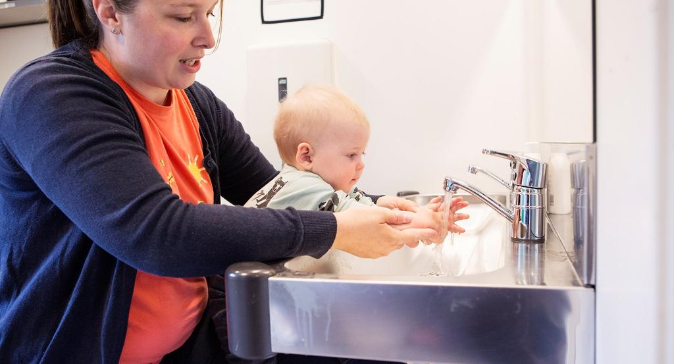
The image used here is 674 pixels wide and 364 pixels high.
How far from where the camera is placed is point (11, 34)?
212 cm

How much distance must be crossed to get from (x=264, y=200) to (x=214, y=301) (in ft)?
0.73

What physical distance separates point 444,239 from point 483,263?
0.31ft

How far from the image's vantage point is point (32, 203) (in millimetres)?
819

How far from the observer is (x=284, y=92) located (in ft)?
5.62

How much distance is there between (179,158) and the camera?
0.98m

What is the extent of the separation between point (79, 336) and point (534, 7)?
131 centimetres

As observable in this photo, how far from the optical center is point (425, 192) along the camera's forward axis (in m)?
1.68

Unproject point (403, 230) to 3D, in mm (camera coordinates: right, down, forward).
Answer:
(107, 77, 921)

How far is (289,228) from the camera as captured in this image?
75 centimetres

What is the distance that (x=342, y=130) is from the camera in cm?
112

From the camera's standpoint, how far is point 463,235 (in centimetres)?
123

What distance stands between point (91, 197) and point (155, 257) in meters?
0.11

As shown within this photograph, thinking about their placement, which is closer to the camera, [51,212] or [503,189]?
[51,212]

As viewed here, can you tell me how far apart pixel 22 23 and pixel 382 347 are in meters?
2.02

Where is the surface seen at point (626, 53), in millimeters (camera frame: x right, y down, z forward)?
(235, -104, 467)

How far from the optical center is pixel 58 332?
787mm

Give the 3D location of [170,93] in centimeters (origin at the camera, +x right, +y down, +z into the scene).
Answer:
(-30, -16, 103)

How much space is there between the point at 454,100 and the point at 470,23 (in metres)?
0.22

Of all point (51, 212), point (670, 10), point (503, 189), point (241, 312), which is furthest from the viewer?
point (503, 189)

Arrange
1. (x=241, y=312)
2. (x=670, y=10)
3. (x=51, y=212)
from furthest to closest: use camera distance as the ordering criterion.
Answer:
(x=51, y=212), (x=241, y=312), (x=670, y=10)

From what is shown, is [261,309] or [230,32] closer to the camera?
[261,309]

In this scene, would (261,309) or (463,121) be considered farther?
(463,121)
